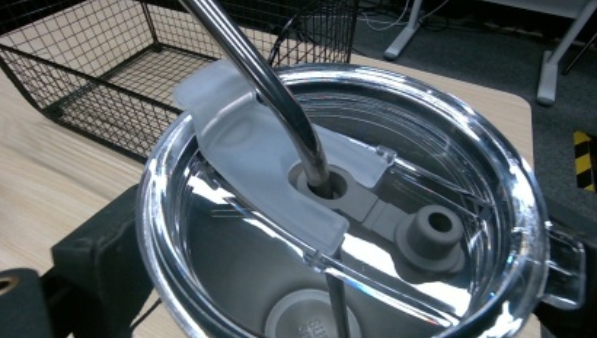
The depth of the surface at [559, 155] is 49 in.
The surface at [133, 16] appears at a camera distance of 22 in.
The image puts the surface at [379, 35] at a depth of 72 in.
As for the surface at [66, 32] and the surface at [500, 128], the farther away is the surface at [66, 32].
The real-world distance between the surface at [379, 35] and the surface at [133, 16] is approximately 61 in.
